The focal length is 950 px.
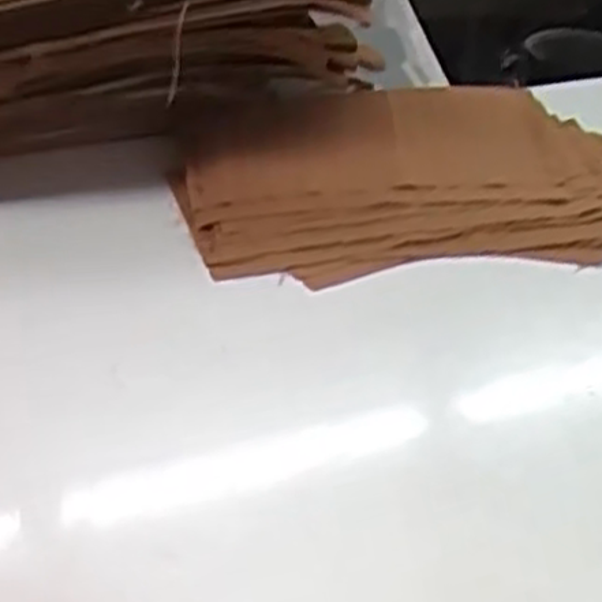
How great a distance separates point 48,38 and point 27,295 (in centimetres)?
12.6

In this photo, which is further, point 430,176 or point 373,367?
point 430,176

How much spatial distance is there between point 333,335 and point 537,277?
109 mm

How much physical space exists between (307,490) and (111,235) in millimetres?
166

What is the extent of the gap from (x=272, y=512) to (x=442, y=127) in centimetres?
24.2

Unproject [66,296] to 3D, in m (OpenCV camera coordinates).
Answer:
(-0.114, -0.001, 0.476)

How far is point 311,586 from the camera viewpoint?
0.496 m

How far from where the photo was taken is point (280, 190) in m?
0.515

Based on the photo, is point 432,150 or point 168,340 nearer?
point 168,340

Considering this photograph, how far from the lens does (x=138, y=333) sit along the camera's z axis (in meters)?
0.470

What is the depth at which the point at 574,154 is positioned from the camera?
0.552m

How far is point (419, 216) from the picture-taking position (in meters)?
0.507

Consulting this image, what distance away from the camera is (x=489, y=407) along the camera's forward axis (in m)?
0.472

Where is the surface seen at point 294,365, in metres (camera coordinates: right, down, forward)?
(-0.003, 0.032, 0.469)

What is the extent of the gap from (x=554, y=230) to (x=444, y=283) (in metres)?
0.069

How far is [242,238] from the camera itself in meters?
0.497

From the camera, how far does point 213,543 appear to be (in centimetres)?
49.1

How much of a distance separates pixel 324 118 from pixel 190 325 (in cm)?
17.5

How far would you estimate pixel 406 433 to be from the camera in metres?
0.477

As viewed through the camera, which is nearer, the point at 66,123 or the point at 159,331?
the point at 159,331

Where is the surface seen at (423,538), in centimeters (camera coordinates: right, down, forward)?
(6.5, 12.5, 48.7)
